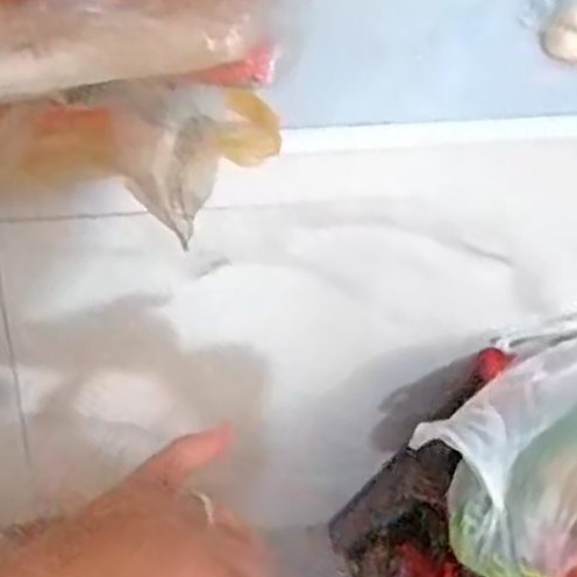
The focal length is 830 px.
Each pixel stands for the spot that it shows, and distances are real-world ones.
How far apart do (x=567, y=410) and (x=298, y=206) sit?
345mm

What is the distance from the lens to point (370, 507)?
1.19 meters

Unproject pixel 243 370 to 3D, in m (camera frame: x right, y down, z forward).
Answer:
(-0.042, 0.074, 0.751)

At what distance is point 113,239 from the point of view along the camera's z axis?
20.91 inches

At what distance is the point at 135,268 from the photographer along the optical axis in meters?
0.56

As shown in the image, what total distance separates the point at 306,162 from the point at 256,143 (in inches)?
2.58

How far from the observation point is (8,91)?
356 millimetres

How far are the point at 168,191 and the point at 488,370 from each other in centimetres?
51.8

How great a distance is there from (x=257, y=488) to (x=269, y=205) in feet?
2.05

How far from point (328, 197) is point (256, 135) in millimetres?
103

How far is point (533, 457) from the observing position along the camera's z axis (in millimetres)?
728

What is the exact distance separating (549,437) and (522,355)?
0.09m

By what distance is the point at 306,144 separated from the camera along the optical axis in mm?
483

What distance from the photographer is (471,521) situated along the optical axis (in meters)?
0.71

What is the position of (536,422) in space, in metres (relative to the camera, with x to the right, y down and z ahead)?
(0.205, 0.113, 0.736)

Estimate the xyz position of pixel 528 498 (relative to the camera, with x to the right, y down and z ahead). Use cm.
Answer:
(19.4, 17.3, 71.9)

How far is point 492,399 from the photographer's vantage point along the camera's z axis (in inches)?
29.58

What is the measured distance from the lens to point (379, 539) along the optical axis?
1184 mm
